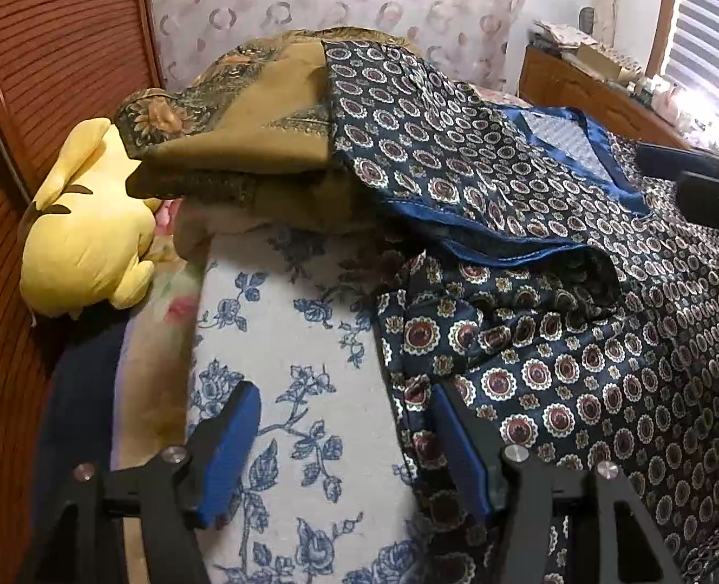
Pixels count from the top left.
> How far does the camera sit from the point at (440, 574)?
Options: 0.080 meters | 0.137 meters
0.080 meters
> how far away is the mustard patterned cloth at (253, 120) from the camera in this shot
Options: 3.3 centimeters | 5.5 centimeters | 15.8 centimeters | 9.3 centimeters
15.8 centimeters
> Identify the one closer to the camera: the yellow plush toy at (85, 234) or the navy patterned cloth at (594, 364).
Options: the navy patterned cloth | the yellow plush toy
the navy patterned cloth
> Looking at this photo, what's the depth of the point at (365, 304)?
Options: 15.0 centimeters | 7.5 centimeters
15.0 centimeters
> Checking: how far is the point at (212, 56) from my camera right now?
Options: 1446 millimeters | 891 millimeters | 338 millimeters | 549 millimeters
1446 millimeters
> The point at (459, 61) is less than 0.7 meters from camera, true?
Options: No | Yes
No
